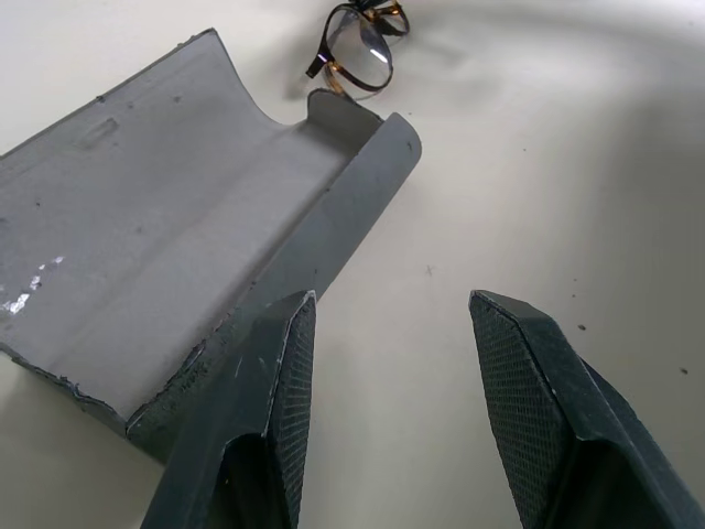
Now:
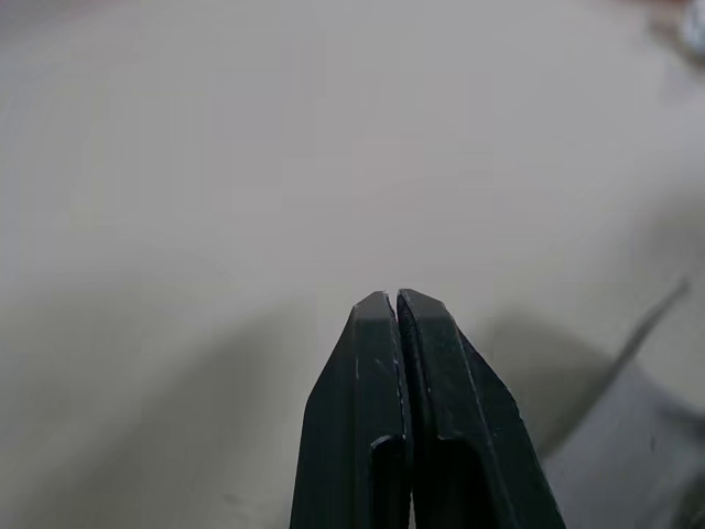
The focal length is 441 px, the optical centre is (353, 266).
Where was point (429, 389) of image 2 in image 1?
on the gripper
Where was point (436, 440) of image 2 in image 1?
on the gripper
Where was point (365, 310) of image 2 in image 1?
on the gripper
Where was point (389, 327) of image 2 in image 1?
on the gripper
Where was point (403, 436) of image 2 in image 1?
on the gripper
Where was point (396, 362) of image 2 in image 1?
on the gripper
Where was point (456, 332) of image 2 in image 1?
on the gripper
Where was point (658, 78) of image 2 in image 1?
out of view
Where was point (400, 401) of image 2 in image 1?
on the gripper
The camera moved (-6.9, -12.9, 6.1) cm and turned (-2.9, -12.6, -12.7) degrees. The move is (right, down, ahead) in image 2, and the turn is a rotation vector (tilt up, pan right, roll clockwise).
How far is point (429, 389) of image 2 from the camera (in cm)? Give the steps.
In image 1: it moves with the camera, so can't triangulate
Estimated depth ≈ 6.3 cm
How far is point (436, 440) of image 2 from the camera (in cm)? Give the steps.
In image 1: it moves with the camera, so can't triangulate
Estimated depth ≈ 5.8 cm
